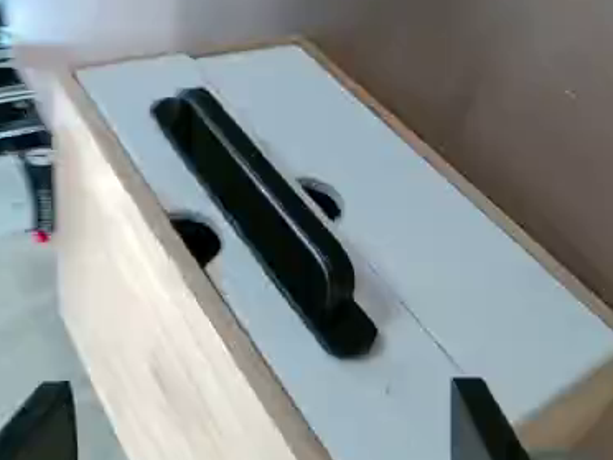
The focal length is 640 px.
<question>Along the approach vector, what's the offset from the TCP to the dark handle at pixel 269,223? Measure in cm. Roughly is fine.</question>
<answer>Around 16 centimeters to go.</answer>
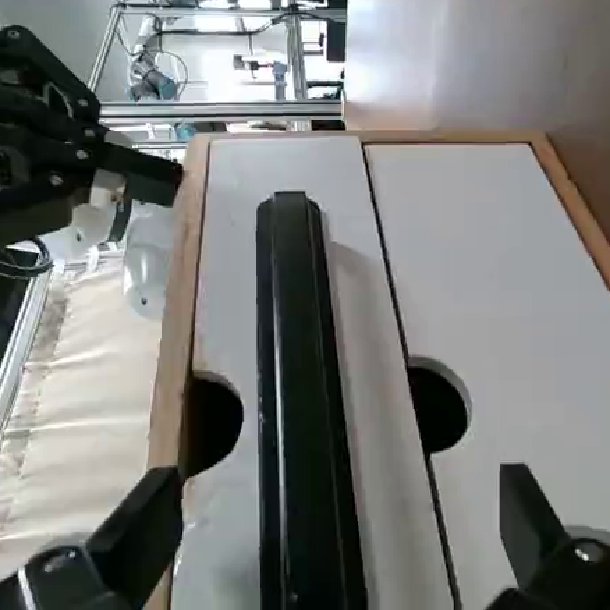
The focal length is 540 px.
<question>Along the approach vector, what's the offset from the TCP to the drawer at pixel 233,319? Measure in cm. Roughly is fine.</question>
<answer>Around 7 centimeters to go.</answer>
